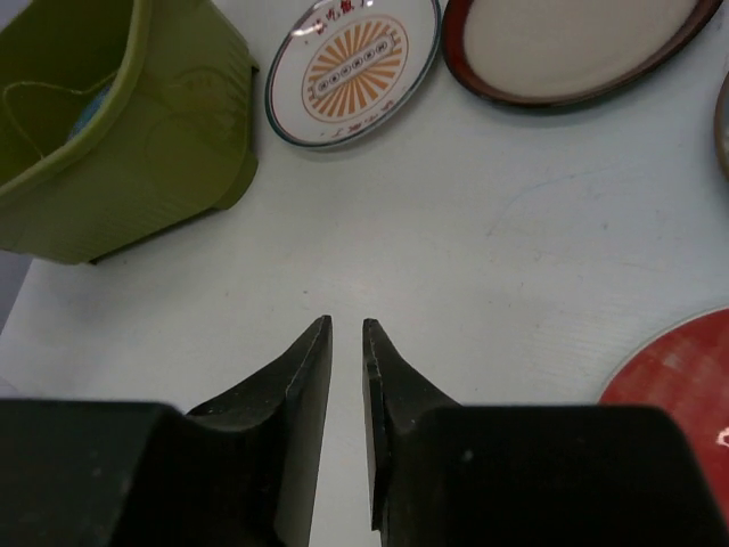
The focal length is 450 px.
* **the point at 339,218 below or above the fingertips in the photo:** above
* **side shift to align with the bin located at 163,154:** 17.2 centimeters to the left
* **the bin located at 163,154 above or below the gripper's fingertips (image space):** above
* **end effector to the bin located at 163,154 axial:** 24.8 centimeters
